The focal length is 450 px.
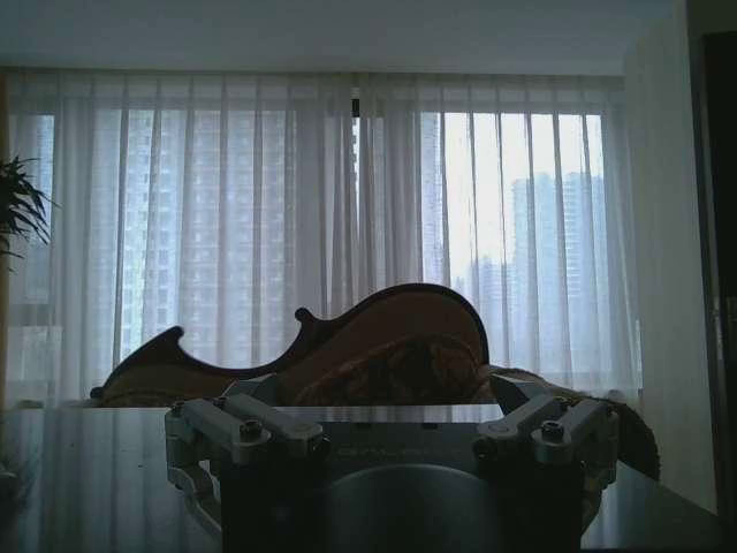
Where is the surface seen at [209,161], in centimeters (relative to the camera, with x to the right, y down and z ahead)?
(-87.9, -66.5, 255.1)

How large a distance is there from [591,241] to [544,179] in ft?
1.49

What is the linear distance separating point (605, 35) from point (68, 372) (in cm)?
320.8

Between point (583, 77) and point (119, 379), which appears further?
point (583, 77)

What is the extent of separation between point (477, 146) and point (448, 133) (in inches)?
7.40

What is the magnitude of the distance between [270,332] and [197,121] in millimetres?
1275

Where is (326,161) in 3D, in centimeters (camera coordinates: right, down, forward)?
(-21.4, -67.3, 259.1)

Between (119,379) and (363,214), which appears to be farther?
(363,214)

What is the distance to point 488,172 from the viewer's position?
8.643ft

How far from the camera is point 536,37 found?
2095 millimetres

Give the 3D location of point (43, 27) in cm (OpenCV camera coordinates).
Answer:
(-144.8, -113.8, 201.9)

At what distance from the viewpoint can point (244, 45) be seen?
2.18 metres

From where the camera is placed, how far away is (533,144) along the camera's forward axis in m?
2.65

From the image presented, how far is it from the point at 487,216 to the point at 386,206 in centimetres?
59.1

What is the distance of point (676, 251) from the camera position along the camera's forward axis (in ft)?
6.05

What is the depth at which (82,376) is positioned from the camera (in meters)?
2.43

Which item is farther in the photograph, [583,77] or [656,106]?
[583,77]

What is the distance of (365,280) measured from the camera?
2.54 metres

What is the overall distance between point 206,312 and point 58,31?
1493 mm

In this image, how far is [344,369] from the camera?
1709 millimetres

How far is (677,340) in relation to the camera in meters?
1.85
